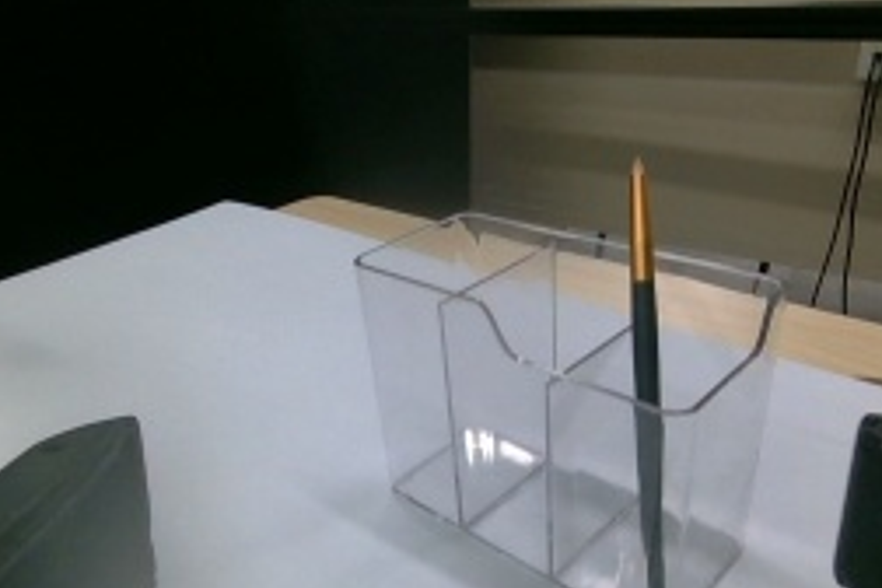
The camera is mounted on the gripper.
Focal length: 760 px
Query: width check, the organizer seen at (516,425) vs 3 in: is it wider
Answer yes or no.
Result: yes
